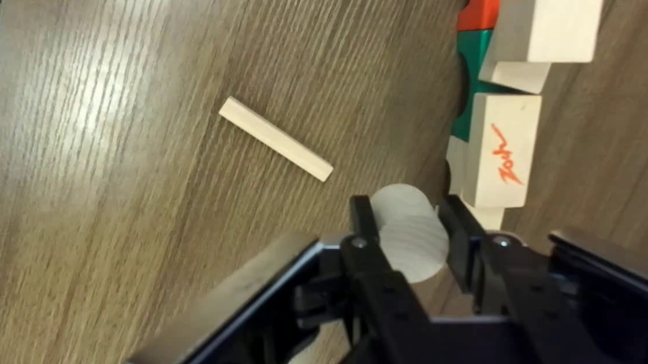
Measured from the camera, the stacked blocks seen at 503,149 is 22 centimetres away.
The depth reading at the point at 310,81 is 24 centimetres.
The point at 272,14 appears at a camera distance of 23 centimetres.
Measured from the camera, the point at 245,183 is 26 centimetres away.
